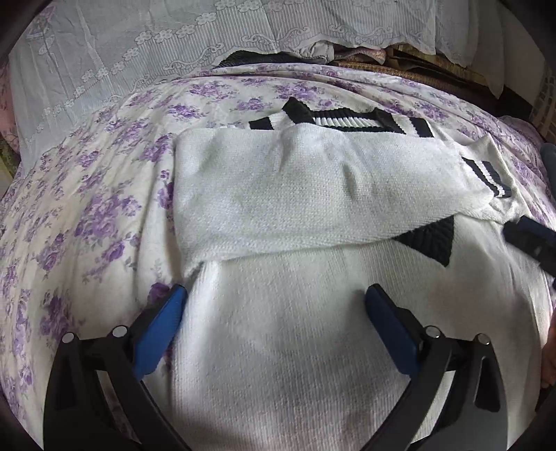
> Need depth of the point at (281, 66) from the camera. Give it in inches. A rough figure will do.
12 in
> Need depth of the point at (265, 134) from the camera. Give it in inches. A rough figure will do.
7 in
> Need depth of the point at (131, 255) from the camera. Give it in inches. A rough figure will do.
5 in
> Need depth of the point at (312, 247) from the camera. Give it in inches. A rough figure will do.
5 in
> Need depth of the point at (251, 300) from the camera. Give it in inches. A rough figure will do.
4 in
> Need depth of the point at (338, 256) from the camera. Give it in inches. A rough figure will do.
5 in
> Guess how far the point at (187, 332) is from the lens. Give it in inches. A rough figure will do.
4 in
